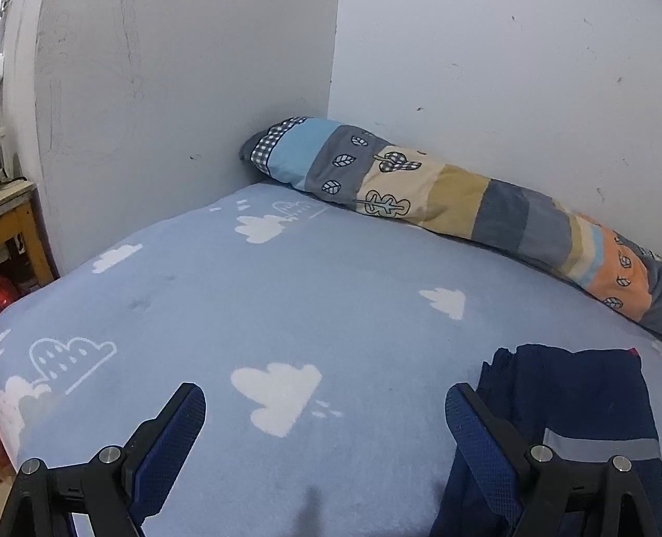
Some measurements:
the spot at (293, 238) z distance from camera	61.4 cm
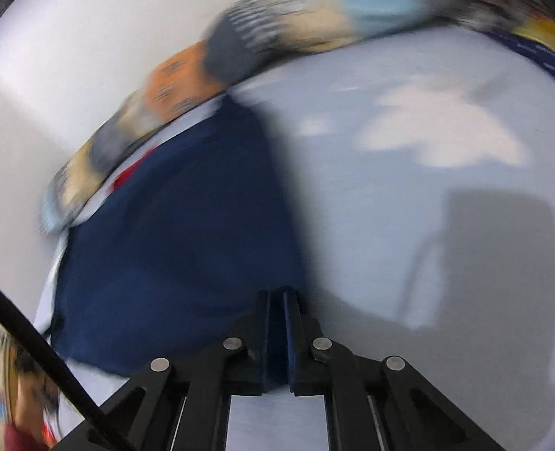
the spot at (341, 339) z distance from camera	12.1 cm
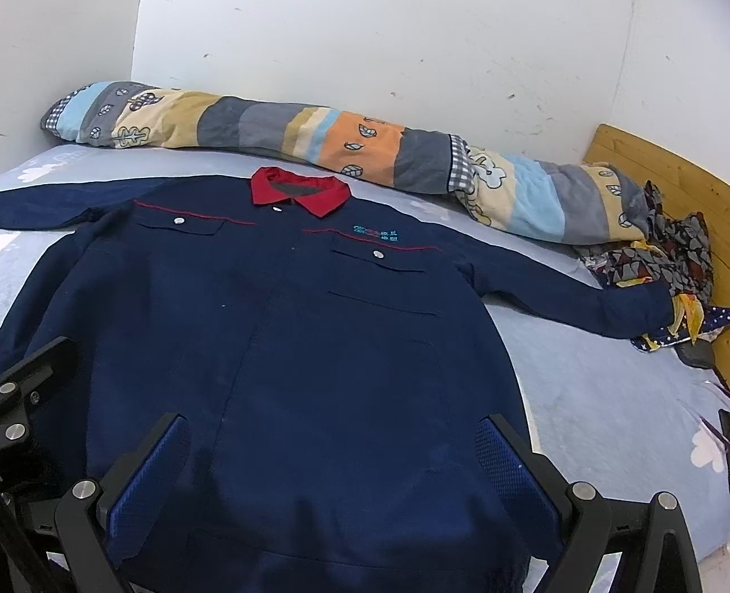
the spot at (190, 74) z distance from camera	101.7 cm
